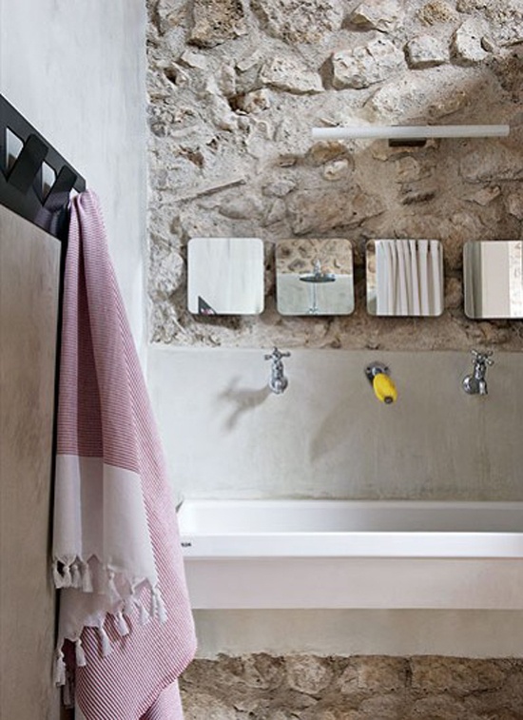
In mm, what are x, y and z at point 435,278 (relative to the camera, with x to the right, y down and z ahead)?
(463, -218, 2072)

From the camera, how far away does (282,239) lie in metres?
2.10

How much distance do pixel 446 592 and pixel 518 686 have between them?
0.49 metres

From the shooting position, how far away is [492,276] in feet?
6.73

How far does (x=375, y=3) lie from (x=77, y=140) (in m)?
1.16

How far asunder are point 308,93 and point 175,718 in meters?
1.58

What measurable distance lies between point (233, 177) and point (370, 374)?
25.5 inches

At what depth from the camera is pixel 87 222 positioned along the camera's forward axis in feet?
3.85

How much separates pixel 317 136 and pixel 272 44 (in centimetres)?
32

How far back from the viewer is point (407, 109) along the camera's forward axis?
212 cm

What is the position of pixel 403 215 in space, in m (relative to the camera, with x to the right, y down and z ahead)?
(0.39, -0.39, 2.11)

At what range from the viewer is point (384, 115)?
2.12 meters

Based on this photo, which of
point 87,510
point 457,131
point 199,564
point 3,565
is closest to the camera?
point 3,565

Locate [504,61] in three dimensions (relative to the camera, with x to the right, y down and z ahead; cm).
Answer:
(67, -82, 213)

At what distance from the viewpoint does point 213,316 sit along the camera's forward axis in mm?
2094

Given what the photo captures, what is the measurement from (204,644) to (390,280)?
1.05m

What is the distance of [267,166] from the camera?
2.11 m

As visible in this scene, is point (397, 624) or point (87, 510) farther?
point (397, 624)

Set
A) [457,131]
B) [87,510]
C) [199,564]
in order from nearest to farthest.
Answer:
[87,510] → [199,564] → [457,131]

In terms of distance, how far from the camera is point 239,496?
6.75ft

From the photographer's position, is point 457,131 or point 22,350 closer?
point 22,350

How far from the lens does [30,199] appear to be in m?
1.02
